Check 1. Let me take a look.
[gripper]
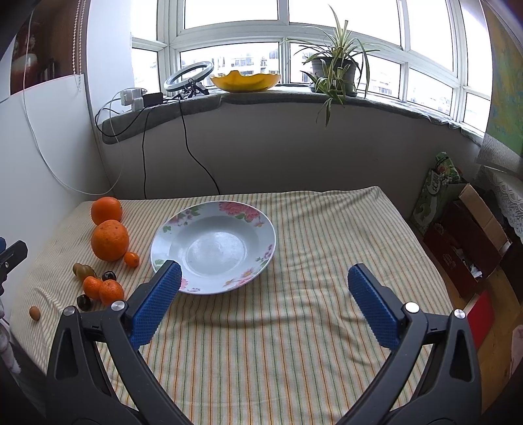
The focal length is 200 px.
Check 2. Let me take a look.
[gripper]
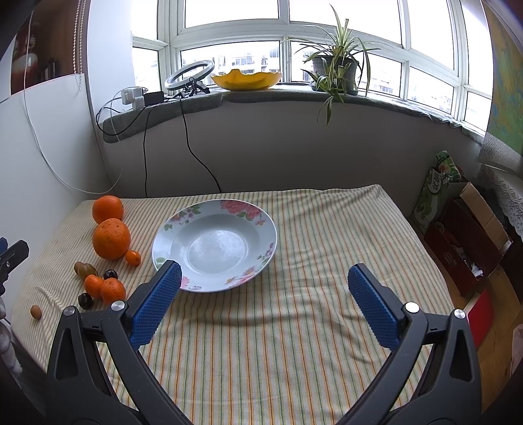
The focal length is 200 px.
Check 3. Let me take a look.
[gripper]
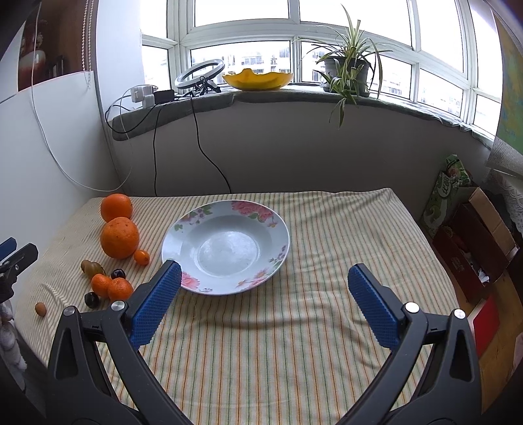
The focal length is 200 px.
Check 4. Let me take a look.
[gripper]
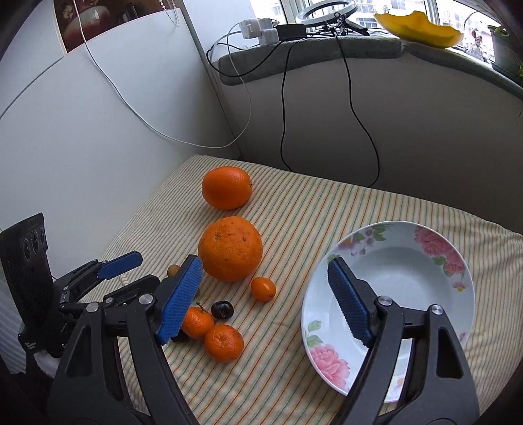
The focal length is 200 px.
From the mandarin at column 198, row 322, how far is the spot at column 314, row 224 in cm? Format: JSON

{"value_cm": 18.2}

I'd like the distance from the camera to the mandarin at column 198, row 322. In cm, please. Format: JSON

{"value_cm": 17.5}

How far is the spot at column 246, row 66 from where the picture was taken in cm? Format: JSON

{"value_cm": 37.7}

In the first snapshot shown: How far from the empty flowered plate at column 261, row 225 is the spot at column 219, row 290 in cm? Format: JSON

{"value_cm": 12.2}

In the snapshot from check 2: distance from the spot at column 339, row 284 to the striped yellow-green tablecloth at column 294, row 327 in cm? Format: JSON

{"value_cm": 8.2}

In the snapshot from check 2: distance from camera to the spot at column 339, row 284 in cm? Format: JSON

{"value_cm": 23.0}

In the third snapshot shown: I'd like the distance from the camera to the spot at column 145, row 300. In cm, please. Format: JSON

{"value_cm": 6.7}

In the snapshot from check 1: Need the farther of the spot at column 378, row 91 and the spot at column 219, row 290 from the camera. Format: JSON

{"value": "spot at column 378, row 91"}

